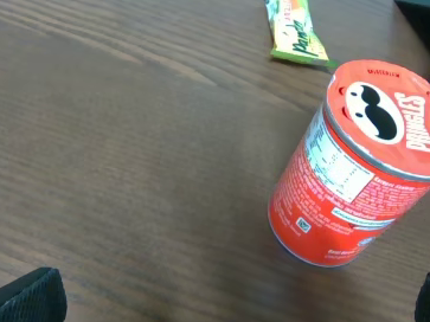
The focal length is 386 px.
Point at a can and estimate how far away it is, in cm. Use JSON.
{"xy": [370, 162], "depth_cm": 16.0}
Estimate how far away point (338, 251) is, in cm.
21.3
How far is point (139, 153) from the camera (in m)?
0.251
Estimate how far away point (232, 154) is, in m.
0.267
